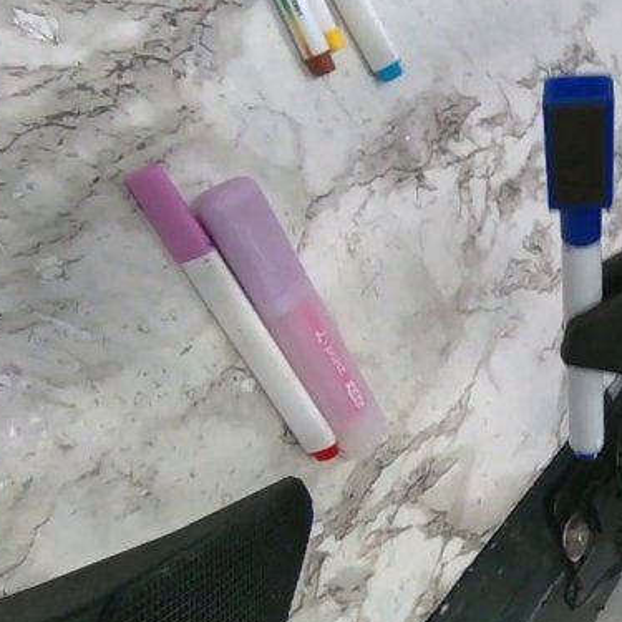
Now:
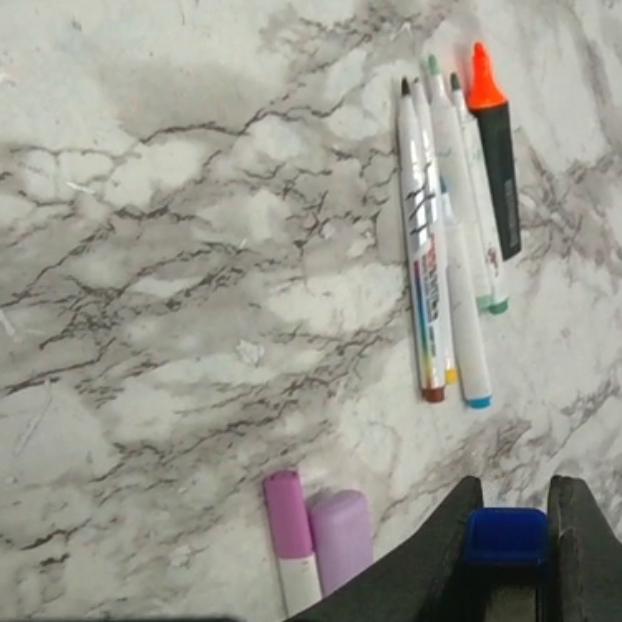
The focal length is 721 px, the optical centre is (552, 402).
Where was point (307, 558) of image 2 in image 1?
[208, 254]
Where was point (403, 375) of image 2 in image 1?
[276, 47]
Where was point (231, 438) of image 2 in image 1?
[59, 133]
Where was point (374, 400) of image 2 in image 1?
[243, 79]
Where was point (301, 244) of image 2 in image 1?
out of view
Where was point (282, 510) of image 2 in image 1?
[159, 207]
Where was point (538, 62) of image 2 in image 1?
out of view
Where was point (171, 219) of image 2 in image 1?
out of view
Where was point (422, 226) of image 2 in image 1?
out of view
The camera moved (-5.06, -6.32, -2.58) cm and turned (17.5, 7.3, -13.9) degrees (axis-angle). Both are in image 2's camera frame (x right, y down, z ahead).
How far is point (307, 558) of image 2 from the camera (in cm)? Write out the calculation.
Match in image 1: (208, 254)
Lens distortion: small
With the camera's turn undone = (208, 254) rotated by (-17.5, -7.3, 13.9) degrees = (124, 380)
Parallax in x = 124 - 307 = -183 px
Pixels from centre = 124 - 552 = -428 px
Depth = (focal length * move right - pixels from centre * move ahead) / parallax = (721 * (-5.06) - (-428) * (-2.58)) / (-183) = (-3648.26 - 1104.24) / (-183) = -4752.5 / (-183) = 26.0 cm
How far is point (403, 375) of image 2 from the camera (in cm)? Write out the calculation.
Match in image 1: (276, 47)
Lens distortion: small
With the camera's turn undone = (276, 47) rotated by (-17.5, -7.3, 13.9) degrees = (266, 219)
Parallax in y = 219 - 375 = -156 px
Pixels from centre = 219 - 402 = -183 px
Depth = (focal length * move down - pixels from centre * move ahead) / parallax = (721 * (-6.32) - (-183) * (-2.58)) / (-156) = (-4556.72 - 472.14) / (-156) = -5028.86 / (-156) = 32.2 cm
